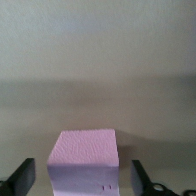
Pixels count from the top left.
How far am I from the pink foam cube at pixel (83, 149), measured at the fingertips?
1.0 in, roughly.

